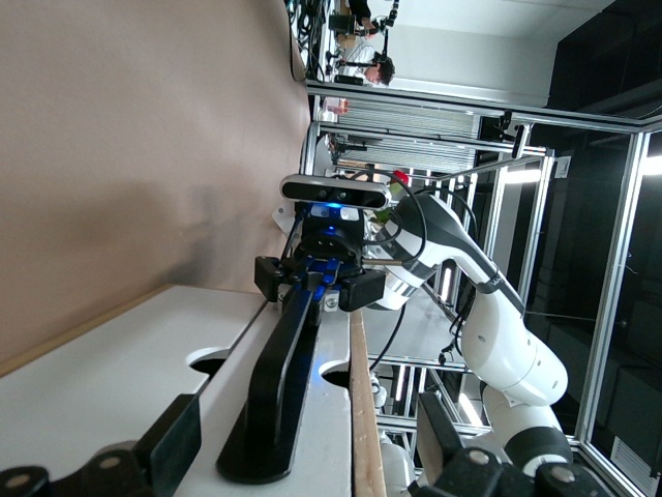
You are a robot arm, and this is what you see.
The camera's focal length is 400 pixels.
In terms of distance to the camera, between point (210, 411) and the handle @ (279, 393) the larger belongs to point (210, 411).
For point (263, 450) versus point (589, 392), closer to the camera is point (263, 450).
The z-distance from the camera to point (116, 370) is 24.7 cm.
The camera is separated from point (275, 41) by 81.1 cm.
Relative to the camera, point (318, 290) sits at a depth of 32.2 cm.
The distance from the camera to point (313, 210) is 39.2 cm.
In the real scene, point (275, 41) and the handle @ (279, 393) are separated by 81.0 cm, point to point.
